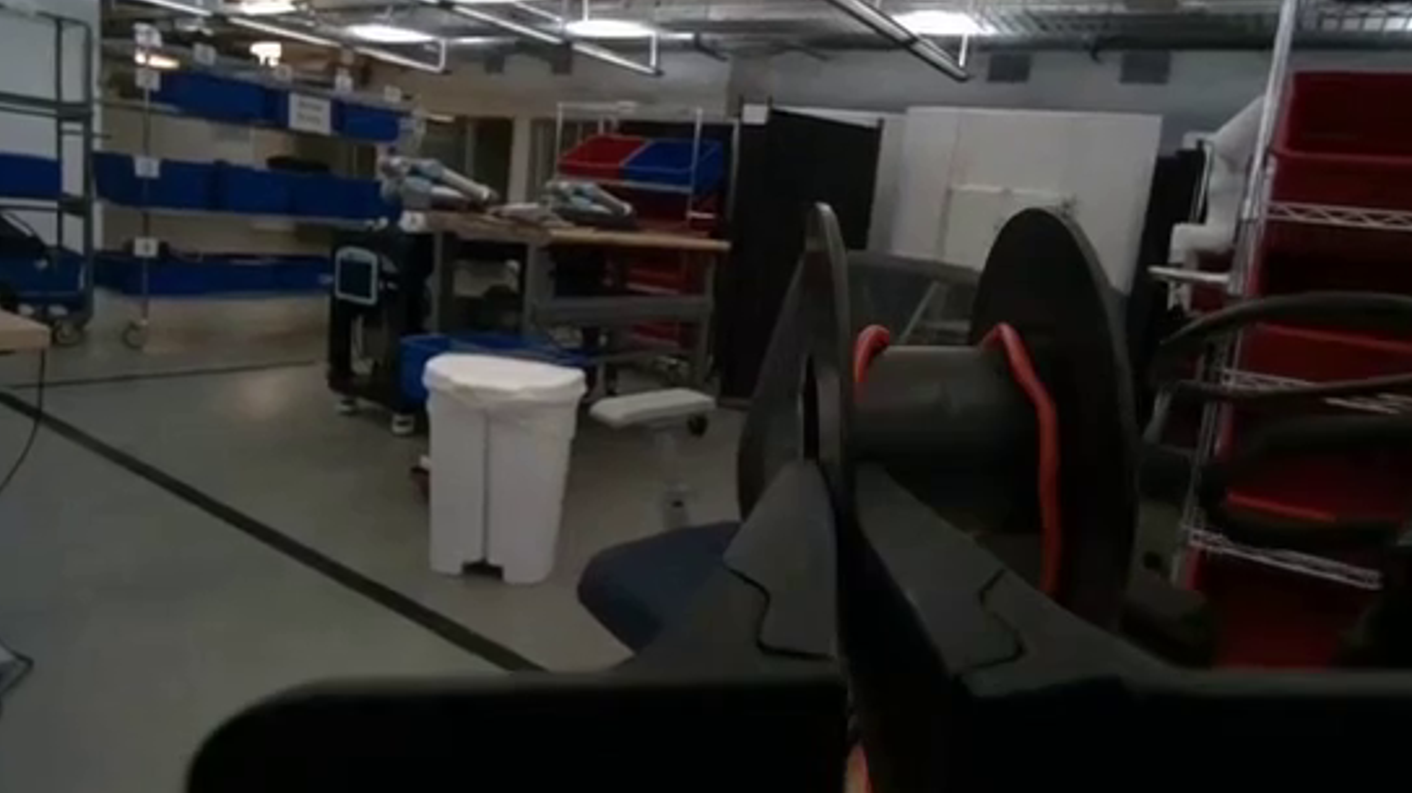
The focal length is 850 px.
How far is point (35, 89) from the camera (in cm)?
401.4
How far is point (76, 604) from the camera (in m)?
2.01
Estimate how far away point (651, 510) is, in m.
3.01
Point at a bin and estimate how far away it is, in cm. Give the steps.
Location: (500, 399)
Opposite edges: (432, 458), (565, 479)
Apparent span = √((565 - 432)² + (479 - 458)²) = 135 px
Real span ≈ 37.7 cm
Depth = focal length · real span / apparent span = 850 · 37.7 / 135 = 237.4 cm
